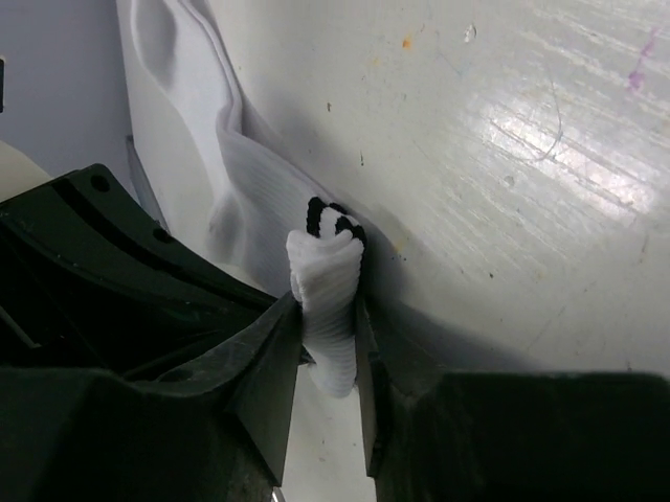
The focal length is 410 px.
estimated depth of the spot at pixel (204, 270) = 0.17 metres.
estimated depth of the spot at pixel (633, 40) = 0.07 metres.
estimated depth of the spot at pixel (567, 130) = 0.08 metres.
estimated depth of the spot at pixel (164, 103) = 0.38 metres.
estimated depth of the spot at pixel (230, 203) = 0.23 metres.
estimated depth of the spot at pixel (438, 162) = 0.11 metres.
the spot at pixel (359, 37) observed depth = 0.12 metres.
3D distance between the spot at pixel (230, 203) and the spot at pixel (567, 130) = 0.18 metres.
